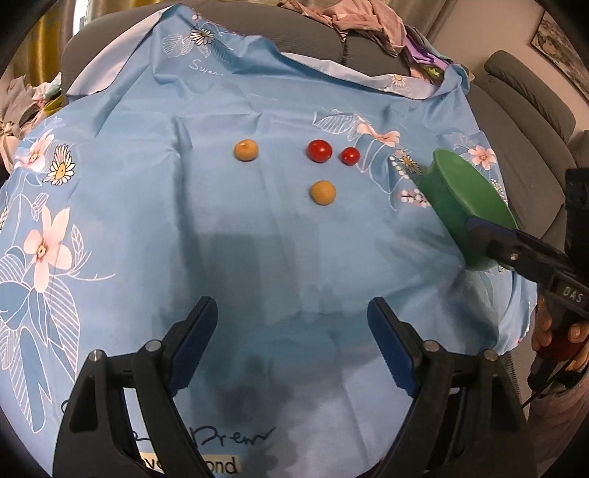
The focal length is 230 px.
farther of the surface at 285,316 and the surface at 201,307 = surface at 285,316
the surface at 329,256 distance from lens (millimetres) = 203
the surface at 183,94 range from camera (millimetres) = 277
